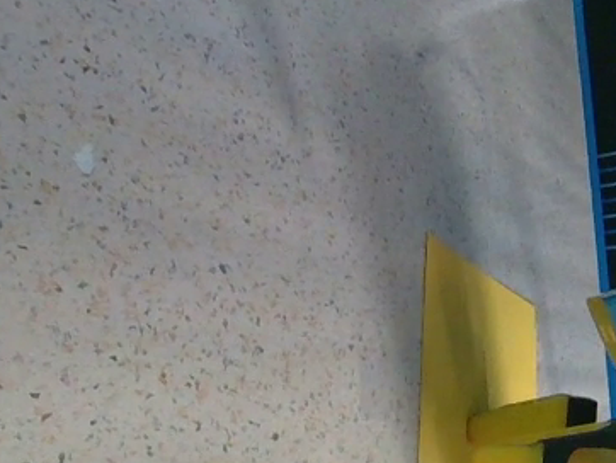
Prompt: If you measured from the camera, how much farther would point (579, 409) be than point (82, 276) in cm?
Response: 21.2

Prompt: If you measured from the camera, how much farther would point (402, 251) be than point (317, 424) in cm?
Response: 8.6

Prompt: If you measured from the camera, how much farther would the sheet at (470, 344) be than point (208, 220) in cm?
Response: 18.8

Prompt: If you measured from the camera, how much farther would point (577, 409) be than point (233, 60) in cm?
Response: 13.4

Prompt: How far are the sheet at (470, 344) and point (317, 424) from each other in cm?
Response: 17.8

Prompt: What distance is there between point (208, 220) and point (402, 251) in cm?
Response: 15.8

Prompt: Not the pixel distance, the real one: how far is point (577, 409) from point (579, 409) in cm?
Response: 0.1

